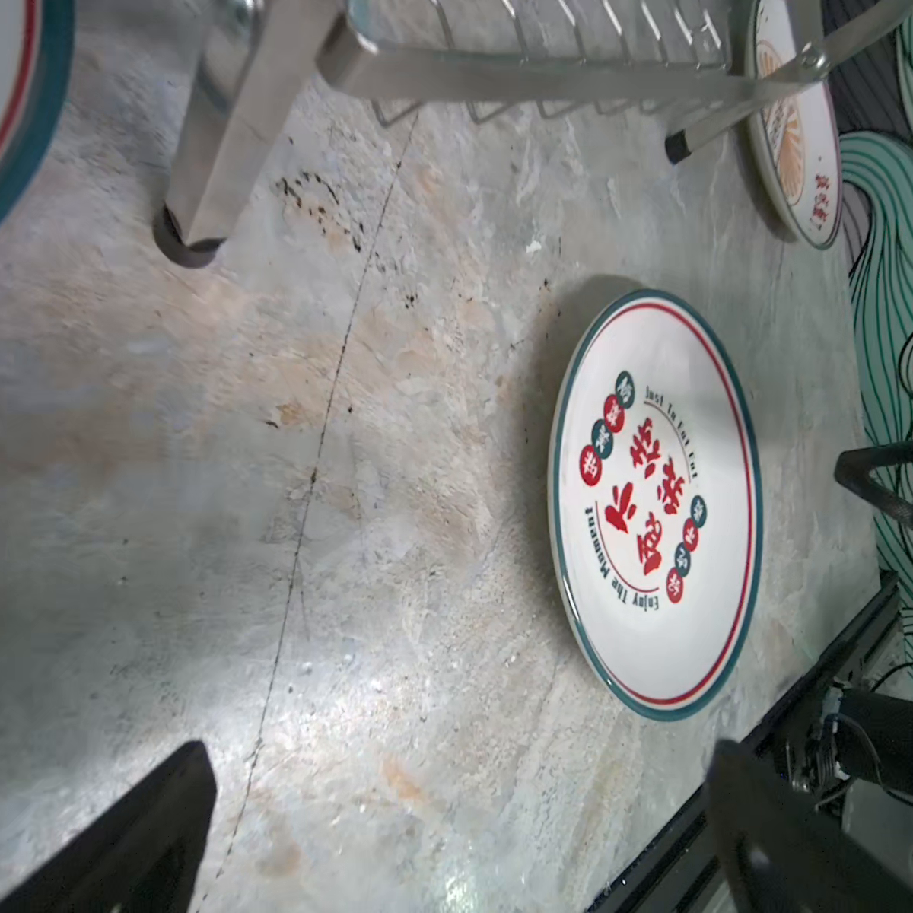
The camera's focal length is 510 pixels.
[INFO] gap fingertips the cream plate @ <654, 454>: 9.1 in
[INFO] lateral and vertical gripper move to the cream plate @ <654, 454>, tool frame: right: 4.4 in, down: 1.4 in
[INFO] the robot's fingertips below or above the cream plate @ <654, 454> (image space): below
